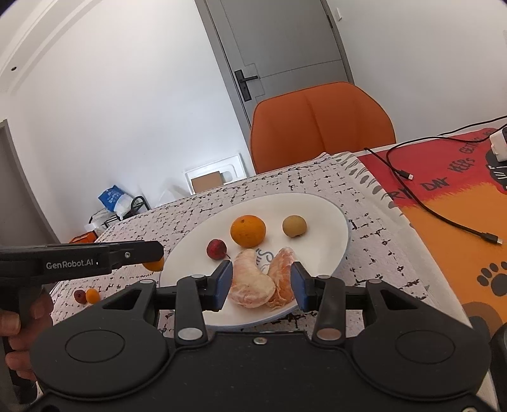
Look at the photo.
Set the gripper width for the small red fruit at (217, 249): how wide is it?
25 mm
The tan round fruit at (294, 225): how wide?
28 mm
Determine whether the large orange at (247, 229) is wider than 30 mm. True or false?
True
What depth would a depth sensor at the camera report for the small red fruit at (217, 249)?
277 mm
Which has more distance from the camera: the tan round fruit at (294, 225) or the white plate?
The tan round fruit
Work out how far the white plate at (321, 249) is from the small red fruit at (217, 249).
122 mm
